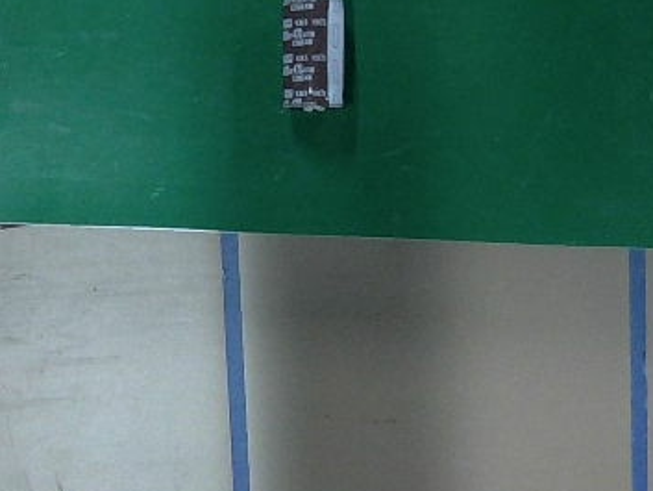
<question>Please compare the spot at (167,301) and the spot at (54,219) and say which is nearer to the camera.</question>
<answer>The spot at (54,219)</answer>
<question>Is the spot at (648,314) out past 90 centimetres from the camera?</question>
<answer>No</answer>
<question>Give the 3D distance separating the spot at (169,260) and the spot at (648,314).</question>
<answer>About 28.8 centimetres</answer>
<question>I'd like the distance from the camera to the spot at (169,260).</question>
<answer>About 49.5 centimetres</answer>
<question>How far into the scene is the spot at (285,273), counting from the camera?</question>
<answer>About 50.2 centimetres</answer>
